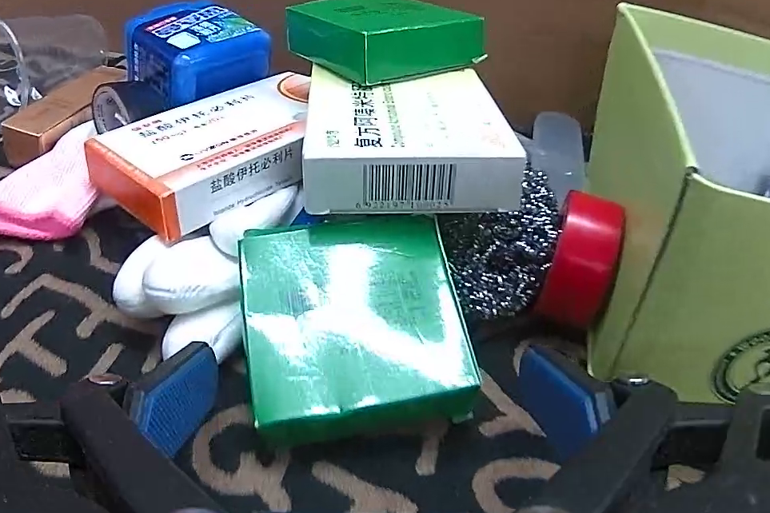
Prompt: If we want the barcode and the white glove less likely to touch, which way should the barcode be nudged sideways in the picture, right or left?
Response: Right.

Prompt: Suppose the white glove and the steel scourer swapped positions. From the camera's view, which side of the white glove would the steel scourer sit on, right or left?
Response: Left.

Prompt: Which half of the picture (right or left) would you mask so that the red cap at pixel (x=588, y=257) disappears?
Response: Right.

Prompt: The red cap at pixel (x=588, y=257) would vanish from the frame earliest under a pan in which direction, right or left?
Response: Left.

